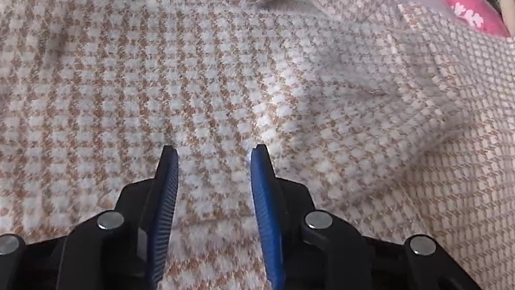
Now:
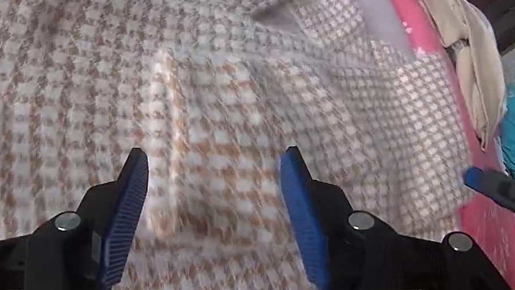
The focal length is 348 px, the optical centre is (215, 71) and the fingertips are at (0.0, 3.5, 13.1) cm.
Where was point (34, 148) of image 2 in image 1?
[45, 150]
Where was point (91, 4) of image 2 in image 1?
[90, 24]
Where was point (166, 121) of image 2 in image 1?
[174, 114]
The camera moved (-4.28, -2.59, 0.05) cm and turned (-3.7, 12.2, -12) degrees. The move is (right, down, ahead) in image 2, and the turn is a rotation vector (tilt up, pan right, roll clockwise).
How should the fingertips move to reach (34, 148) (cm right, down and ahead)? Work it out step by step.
In image 1: (45, 150)
Lens distortion: large, but it mostly cancels out here
With the camera's turn undone = (45, 150) rotated by (3.7, -12.2, 12) degrees = (-69, 86)
Shift in x = -69 - 34 = -103 px
Pixels from centre = -69 - 215 = -284 px
Depth = (focal length * move right - pixels from centre * move ahead) / shift = (348 * (-4.28) - (-284) * 0.05) / (-103) = (-1489.44 - (-14.2)) / (-103) = -1475.24 / (-103) = 14.3 cm
Right of the camera: about -8.4 cm
Down from the camera: about 3.6 cm
Offset = (right, down, depth) - fingertips = (-8.4, 3.6, 14.3) - (0.0, 3.5, 13.1) = (-8.4, 0.1, 1.2) cm
Between the fingers? no
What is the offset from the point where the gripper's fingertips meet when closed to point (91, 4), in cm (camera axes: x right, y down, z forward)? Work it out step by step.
In image 1: (90, 24)
Lens distortion: small
With the camera's turn undone = (90, 24) rotated by (3.7, -12.2, 12) degrees = (13, -42)
Shift in x = 13 - 91 = -78 px
Pixels from centre = 13 - 215 = -202 px
Depth = (focal length * move right - pixels from centre * move ahead) / shift = (348 * (-4.28) - (-202) * 0.05) / (-78) = (-1489.44 - (-10.1)) / (-78) = -1479.34 / (-78) = 19.0 cm
Right of the camera: about -7.2 cm
Down from the camera: about -3.9 cm
Offset = (right, down, depth) - fingertips = (-7.2, -3.9, 19.0) - (0.0, 3.5, 13.1) = (-7.2, -7.4, 5.9) cm
Between the fingers? no
